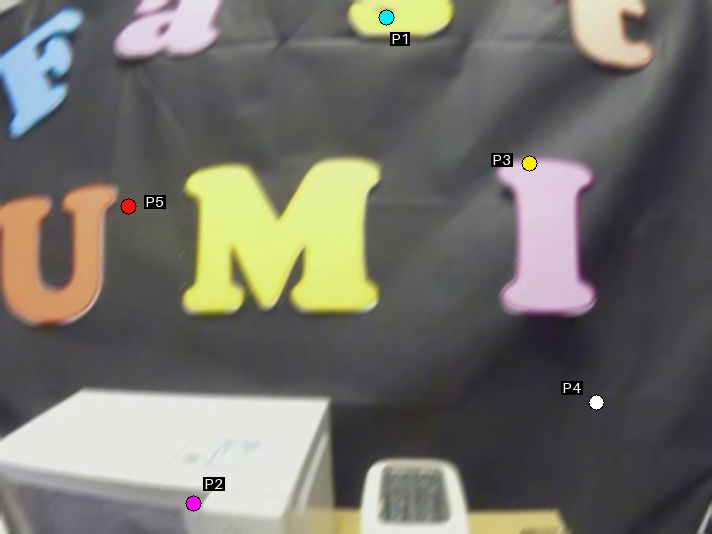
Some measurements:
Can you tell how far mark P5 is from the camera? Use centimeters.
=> Approximately 90 cm.
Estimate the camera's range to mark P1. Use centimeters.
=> Approximately 88 cm.
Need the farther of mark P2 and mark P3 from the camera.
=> Mark P3.
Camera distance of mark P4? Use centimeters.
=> Approximately 81 cm.
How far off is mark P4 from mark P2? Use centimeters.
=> Approximately 74 cm.
